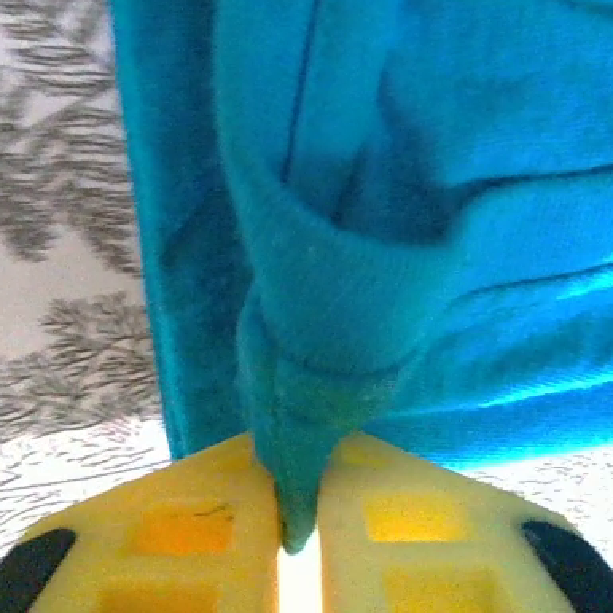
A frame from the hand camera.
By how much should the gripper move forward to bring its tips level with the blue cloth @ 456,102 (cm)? 2.3cm.
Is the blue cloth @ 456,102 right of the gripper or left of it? Right.
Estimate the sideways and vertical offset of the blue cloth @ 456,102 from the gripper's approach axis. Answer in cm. Right by 2.4cm; up by 4.9cm.
